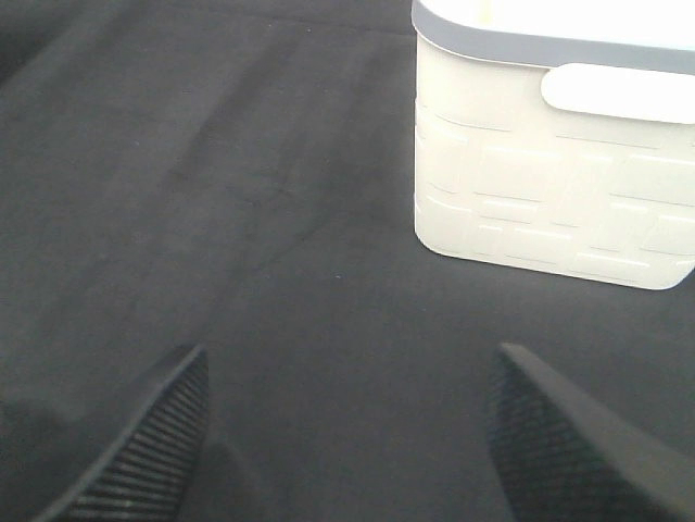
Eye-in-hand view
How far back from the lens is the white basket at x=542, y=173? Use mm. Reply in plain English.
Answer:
350 mm, roughly.
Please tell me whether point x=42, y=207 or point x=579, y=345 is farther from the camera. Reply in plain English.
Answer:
My answer is point x=42, y=207.
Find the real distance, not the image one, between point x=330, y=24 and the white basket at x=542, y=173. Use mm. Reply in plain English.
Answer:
Estimated: 442 mm.
